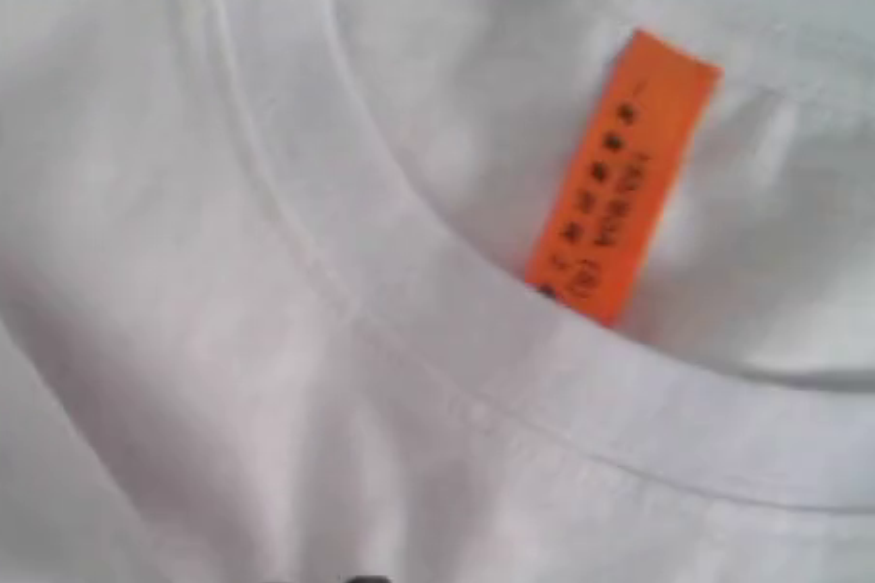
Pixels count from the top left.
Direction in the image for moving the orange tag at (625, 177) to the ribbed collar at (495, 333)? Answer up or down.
down
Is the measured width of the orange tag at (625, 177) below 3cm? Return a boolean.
true
